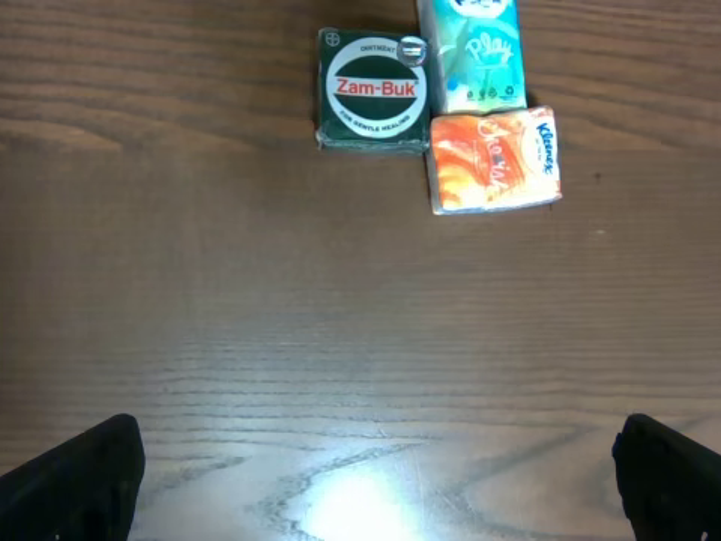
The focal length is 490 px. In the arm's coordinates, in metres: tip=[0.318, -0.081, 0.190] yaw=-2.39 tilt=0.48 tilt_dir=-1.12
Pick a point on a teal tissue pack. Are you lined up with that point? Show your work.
Teal tissue pack: at (470, 27)
Going straight down, the gripper lands at: (323, 327)
Gap right in the picture ~ 0.077 m
Gap up in the picture ~ 0.169 m
Picture right, in the arm's axes = (cos(yaw), sin(yaw)) = (cos(-2.39), sin(-2.39)) = (-0.731, -0.683)
Picture up, in the arm's axes = (-sin(yaw), cos(yaw)) = (0.683, -0.731)
Move = gap right * picture right + gap up * picture up = 0.077 * (-0.731, -0.683) + 0.169 * (0.683, -0.731) = (0.059, -0.176) m
Goal = tip + move = (0.318, -0.081) + (0.059, -0.176) = (0.377, -0.257) m
Length of the move = sqrt(0.059**2 + (-0.176)**2) = 0.186 m
Lined up (within 0.02 m)? 0.186 >= 0.02, so no
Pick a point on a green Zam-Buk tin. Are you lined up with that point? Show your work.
Green Zam-Buk tin: at (374, 99)
Going straight down, the gripper lands at: (323, 327)
Gap right in the picture ~ 0.025 m
Gap up in the picture ~ 0.128 m
Picture right, in the arm's axes = (cos(yaw), sin(yaw)) = (cos(-2.39), sin(-2.39)) = (-0.731, -0.683)
Picture up, in the arm's axes = (-sin(yaw), cos(yaw)) = (0.683, -0.731)
Move = gap right * picture right + gap up * picture up = 0.025 * (-0.731, -0.683) + 0.128 * (0.683, -0.731) = (0.069, -0.111) m
Goal = tip + move = (0.318, -0.081) + (0.069, -0.111) = (0.387, -0.192) m
Length of the move = sqrt(0.069**2 + (-0.111)**2) = 0.131 m
Lined up (within 0.02 m)? 0.131 >= 0.02, so no
